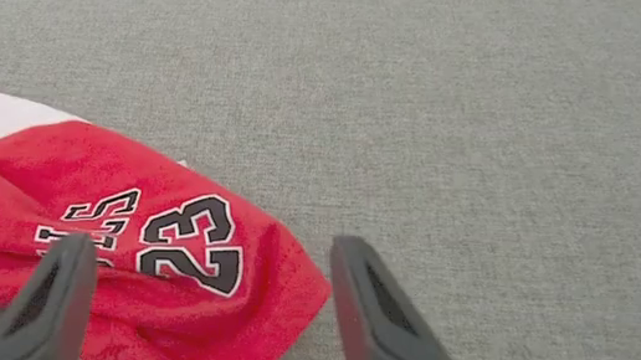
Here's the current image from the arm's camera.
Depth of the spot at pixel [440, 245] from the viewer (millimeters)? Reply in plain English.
The spot at pixel [440, 245] appears at a camera distance of 226 mm.
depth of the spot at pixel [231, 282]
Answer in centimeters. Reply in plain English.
The camera sees the spot at pixel [231, 282] at a depth of 18.3 cm.
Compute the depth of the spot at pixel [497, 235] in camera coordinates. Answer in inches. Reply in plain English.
The estimated depth of the spot at pixel [497, 235] from the camera is 9.1 in.
